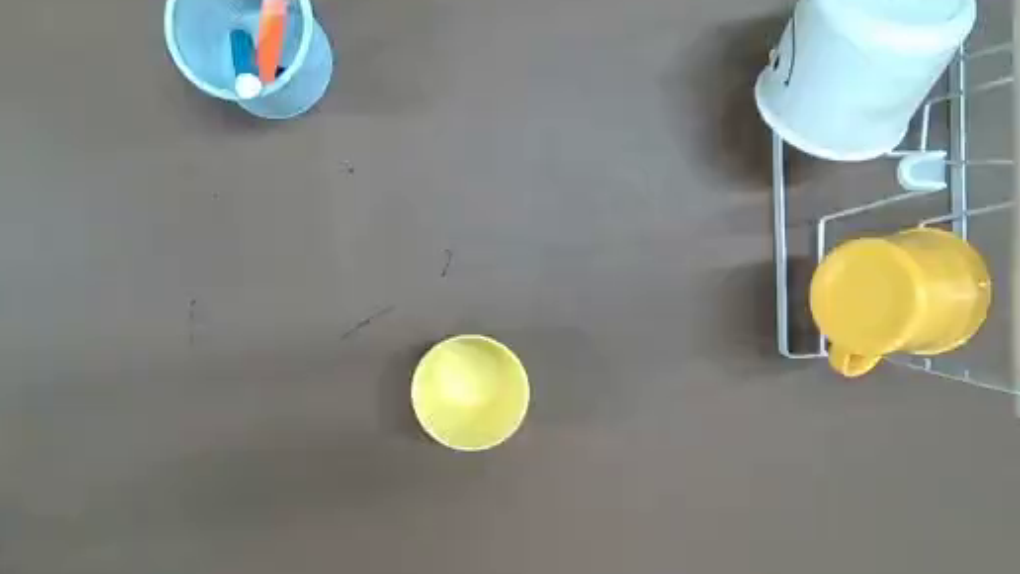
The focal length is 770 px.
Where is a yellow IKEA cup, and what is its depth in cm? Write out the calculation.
Location: (910, 289)
Edge pixels: (814, 318), (986, 272)
Apparent size = √((986 − 814)² + (318 − 272)²) = 178 px
Actual size ≈ 9.7 cm
Depth = focal length × actual size ÷ apparent size = 770 × 9.7 ÷ 178 = 42.0 cm
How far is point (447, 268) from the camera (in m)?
0.569
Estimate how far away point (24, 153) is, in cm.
56.5
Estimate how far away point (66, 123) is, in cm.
56.2
